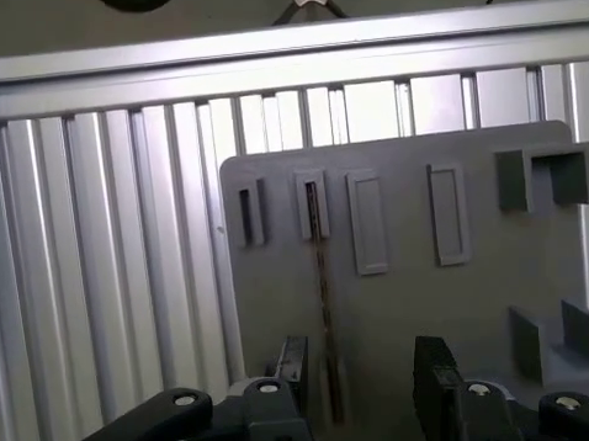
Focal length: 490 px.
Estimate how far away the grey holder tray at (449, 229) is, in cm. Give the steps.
Actual size ≈ 20.5 cm
Edges: (240, 329), (583, 290)
Size in the image = √((583 − 240)² + (329 − 290)²) = 345 px
Distance from the camera = focal length × actual size ÷ size in the image = 490 × 20.5 ÷ 345 = 29.1 cm
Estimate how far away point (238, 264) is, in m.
0.28
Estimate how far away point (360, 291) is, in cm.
28.5
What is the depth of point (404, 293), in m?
0.28
